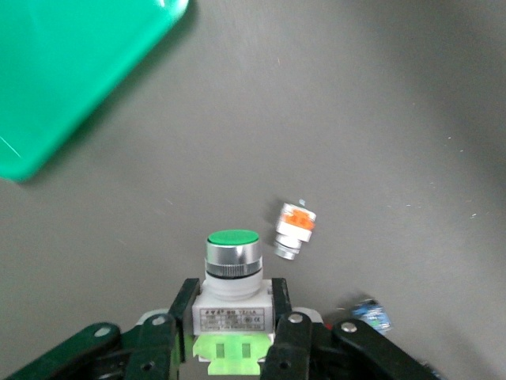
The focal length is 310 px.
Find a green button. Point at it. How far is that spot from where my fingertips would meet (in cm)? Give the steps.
Where the fingertips would meet: pixel (236, 309), depth ≈ 16.4 cm
Green button: pixel (229, 237), depth ≈ 14.6 cm
Ahead = object depth − fingertip depth = 14.6 − 16.4 = -1.8 cm
Right of the fingertips ≈ -0.2 cm
Down from the fingertips ≈ -4.1 cm
Distance = √(ahead² + right² + down²) = √((-1.8)² + (-0.2)² + (-4.1)²) = 4.5 cm
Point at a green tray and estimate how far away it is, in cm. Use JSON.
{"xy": [67, 51], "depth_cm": 36.9}
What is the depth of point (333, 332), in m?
0.11
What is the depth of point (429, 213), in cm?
39.0
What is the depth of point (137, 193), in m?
0.40
